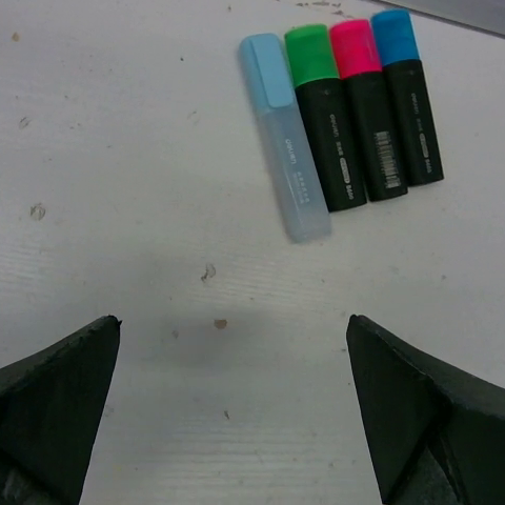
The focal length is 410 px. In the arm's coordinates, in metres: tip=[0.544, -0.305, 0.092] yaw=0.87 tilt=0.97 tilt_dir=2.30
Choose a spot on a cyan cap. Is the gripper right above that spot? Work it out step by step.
Cyan cap: pixel (392, 25)
Going straight down, the gripper lands at: (218, 317)
Offset right in the picture ≈ 0.097 m
Offset up in the picture ≈ 0.170 m
Picture right, in the arm's axes = (cos(yaw), sin(yaw)) = (cos(0.87), sin(0.87)) = (0.645, 0.764)
Picture up, in the arm's axes = (-sin(yaw), cos(yaw)) = (-0.764, 0.645)
Move = offset right × picture right + offset up × picture up = 0.097 × (0.645, 0.764) + 0.170 × (-0.764, 0.645) = (-0.067, 0.184) m
Target = tip + move = (0.544, -0.305) + (-0.067, 0.184) = (0.477, -0.121) m
Length of the move = √((-0.067)² + 0.184²) = 0.196 m
Lined up (within 0.02 m)? 0.196 ≥ 0.02, so no
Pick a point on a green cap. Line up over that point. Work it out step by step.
Green cap: pixel (308, 42)
Going straight down, the gripper lands at: (218, 317)
Offset right in the picture ≈ 0.045 m
Offset up in the picture ≈ 0.151 m
Picture right, in the arm's axes = (cos(yaw), sin(yaw)) = (cos(0.87), sin(0.87)) = (0.645, 0.764)
Picture up, in the arm's axes = (-sin(yaw), cos(yaw)) = (-0.764, 0.645)
Move = offset right × picture right + offset up × picture up = 0.045 × (0.645, 0.764) + 0.151 × (-0.764, 0.645) = (-0.086, 0.132) m
Target = tip + move = (0.544, -0.305) + (-0.086, 0.132) = (0.458, -0.173) m
Length of the move = √((-0.086)² + 0.132²) = 0.158 m
Lined up already (within 0.02 m)? 0.158 ≥ 0.02, so no
